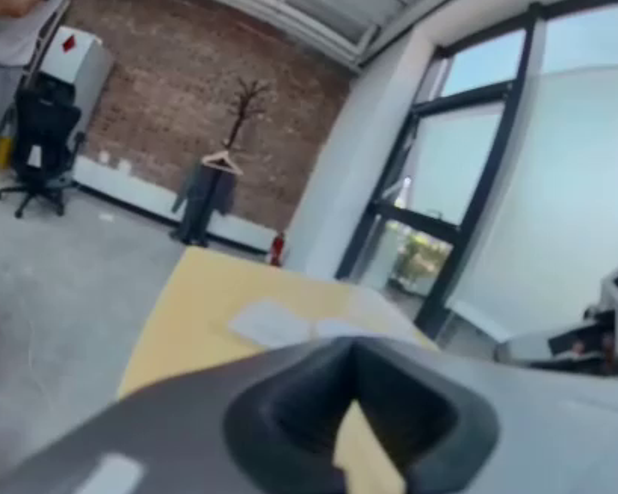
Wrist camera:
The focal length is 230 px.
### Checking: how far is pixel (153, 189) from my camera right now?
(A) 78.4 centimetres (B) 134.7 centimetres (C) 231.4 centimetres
C

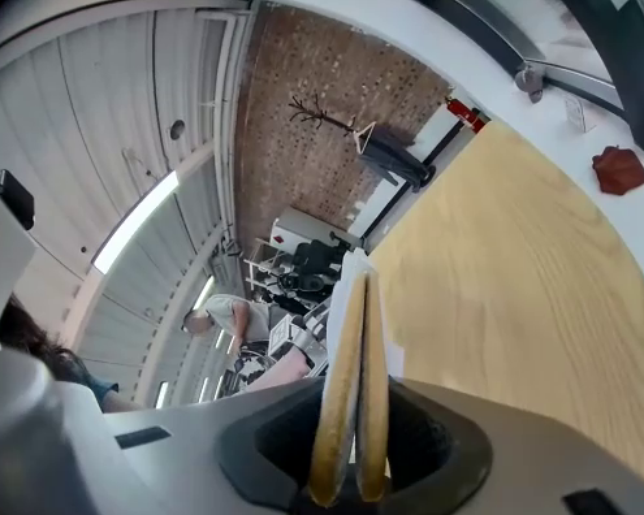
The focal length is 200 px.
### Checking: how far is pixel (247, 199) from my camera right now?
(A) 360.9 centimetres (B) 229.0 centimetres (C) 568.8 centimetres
A

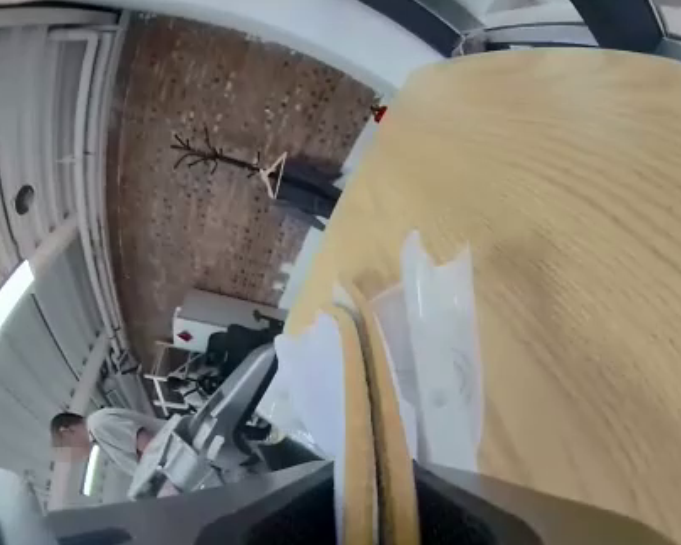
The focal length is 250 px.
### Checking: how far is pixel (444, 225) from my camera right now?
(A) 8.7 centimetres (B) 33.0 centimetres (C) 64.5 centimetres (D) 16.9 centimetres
D

